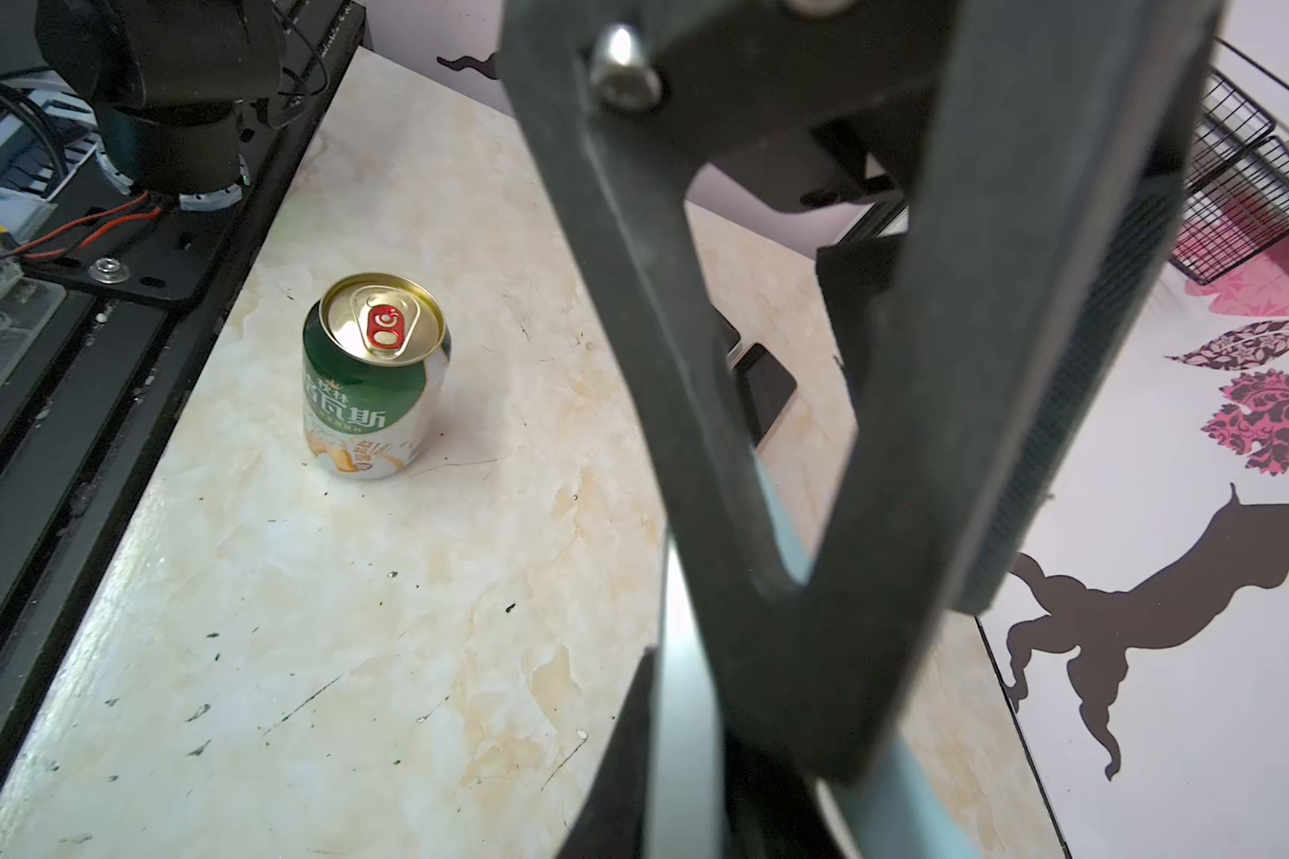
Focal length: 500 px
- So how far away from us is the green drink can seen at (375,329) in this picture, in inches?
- 9.7 in
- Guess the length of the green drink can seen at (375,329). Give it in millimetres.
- 116 mm
